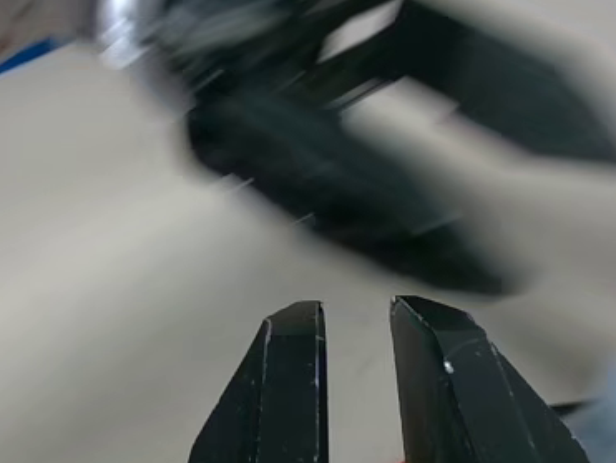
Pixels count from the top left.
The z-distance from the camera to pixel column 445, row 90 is 18.7 centimeters.
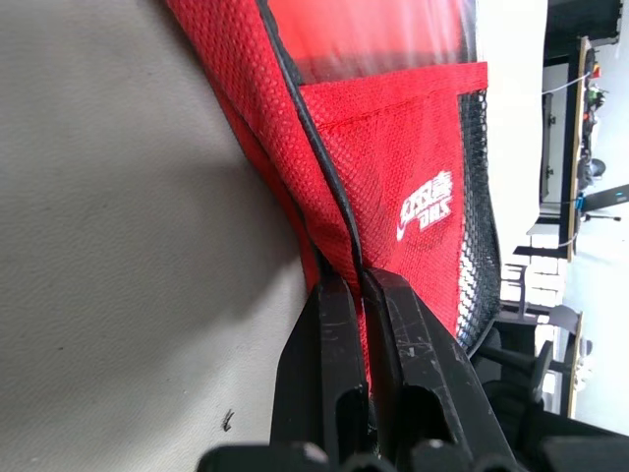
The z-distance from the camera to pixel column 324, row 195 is 8.4 centimeters.
